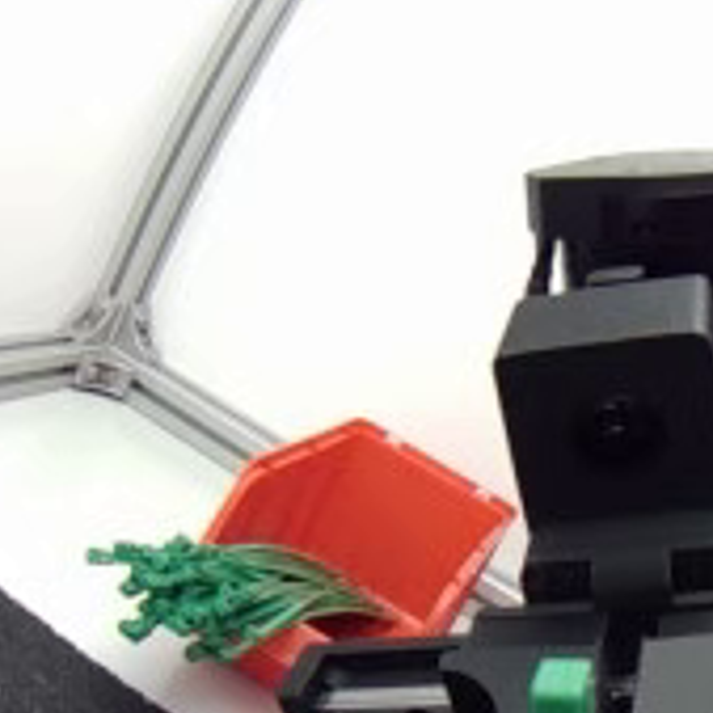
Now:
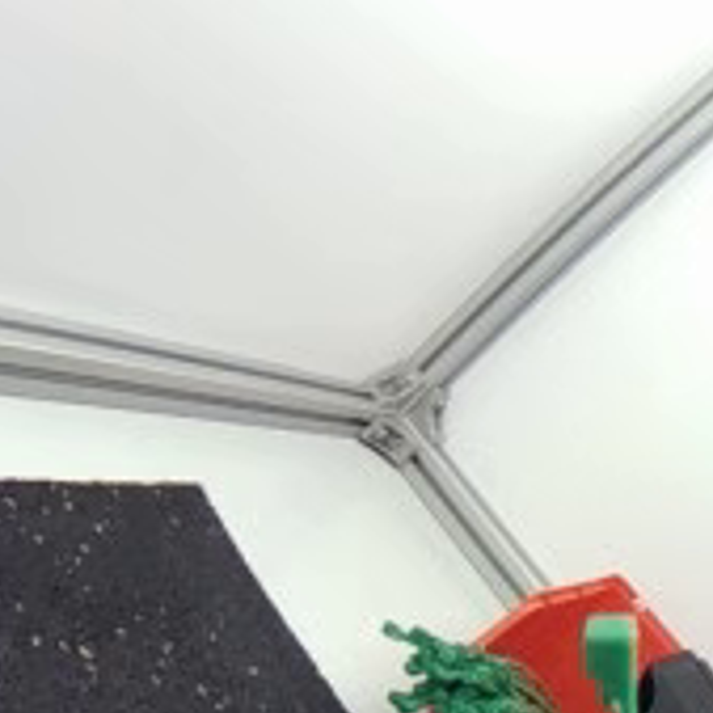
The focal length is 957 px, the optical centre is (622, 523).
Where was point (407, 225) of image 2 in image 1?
[30, 148]
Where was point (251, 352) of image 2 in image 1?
out of view
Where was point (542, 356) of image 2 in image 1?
[225, 231]
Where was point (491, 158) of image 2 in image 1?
[93, 47]
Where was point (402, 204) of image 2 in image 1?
[16, 127]
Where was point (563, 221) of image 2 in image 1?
[201, 87]
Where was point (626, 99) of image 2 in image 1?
out of view
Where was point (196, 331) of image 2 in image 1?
out of view
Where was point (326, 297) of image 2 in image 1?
out of view
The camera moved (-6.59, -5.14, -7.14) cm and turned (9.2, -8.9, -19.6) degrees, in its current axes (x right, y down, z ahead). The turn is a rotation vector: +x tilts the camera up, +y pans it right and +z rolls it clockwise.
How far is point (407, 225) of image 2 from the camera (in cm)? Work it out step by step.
Same point in image 1: (30, 148)
Lens distortion: too large to triangulate
Estimated depth ≈ 75.5 cm
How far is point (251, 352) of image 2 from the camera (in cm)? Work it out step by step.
Same point in image 1: out of view, so can't triangulate
Estimated depth ≈ 74.5 cm
